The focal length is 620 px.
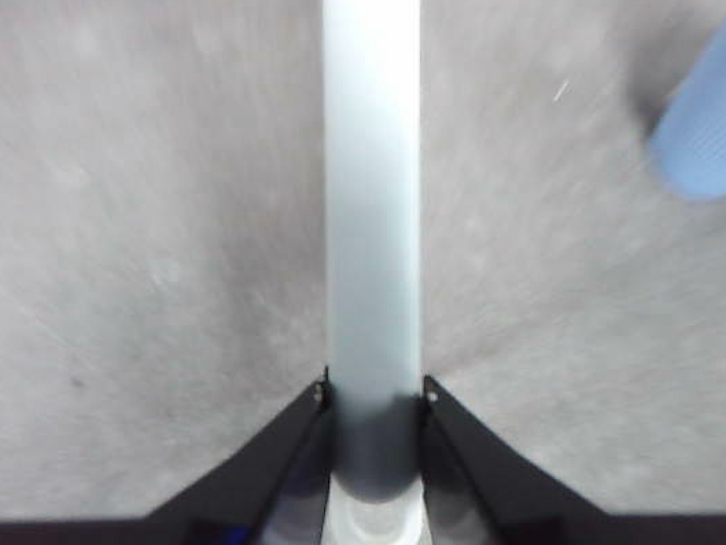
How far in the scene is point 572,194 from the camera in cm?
35.9

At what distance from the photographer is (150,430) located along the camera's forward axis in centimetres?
29.8

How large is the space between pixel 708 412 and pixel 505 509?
0.288m

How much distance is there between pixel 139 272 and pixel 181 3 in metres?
0.180

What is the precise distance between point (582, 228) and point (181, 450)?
242mm

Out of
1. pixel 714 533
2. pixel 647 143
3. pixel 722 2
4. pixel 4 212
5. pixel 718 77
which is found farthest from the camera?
pixel 722 2

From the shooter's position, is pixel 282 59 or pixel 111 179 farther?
pixel 282 59

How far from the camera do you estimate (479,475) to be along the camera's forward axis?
8.9 cm

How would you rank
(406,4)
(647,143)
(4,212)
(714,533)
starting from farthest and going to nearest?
(647,143) → (4,212) → (406,4) → (714,533)

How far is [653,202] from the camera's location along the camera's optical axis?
35.9 cm

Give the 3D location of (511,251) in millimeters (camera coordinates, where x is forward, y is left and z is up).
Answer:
(344, -82, 11)

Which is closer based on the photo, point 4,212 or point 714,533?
point 714,533

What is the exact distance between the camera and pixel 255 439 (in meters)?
0.101

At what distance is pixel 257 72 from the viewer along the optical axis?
0.378 meters

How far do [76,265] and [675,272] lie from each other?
12.67 inches

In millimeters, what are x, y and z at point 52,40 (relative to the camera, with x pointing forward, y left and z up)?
(377, 185, 139)

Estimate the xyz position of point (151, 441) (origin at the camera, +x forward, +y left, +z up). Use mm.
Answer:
(297, 99, -80)

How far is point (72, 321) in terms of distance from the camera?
31.5cm

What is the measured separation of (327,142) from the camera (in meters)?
0.113

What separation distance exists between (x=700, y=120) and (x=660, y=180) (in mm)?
62

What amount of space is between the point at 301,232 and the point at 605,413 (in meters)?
0.184

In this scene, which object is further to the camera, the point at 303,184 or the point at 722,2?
the point at 722,2

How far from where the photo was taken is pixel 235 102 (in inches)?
14.53
